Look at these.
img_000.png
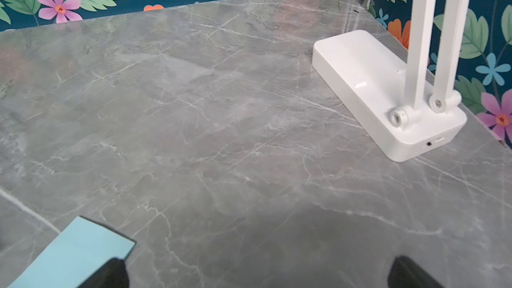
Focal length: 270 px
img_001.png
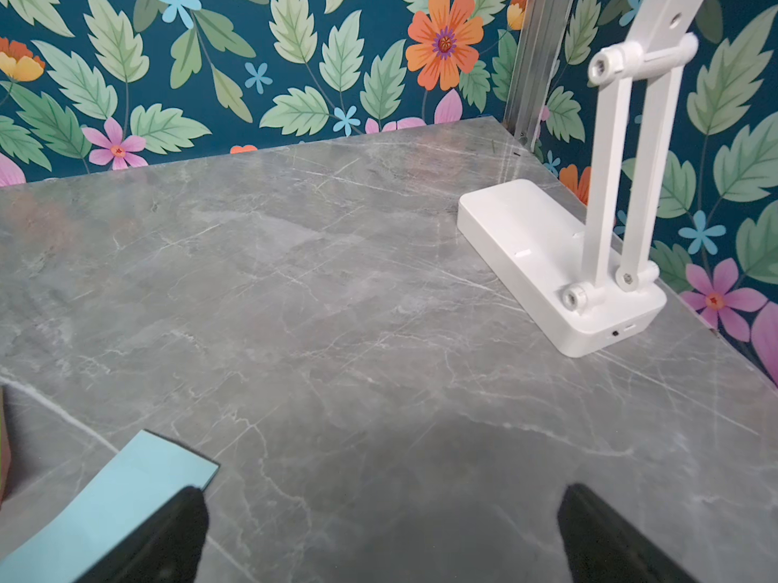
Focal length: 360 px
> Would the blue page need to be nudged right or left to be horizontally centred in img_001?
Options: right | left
right
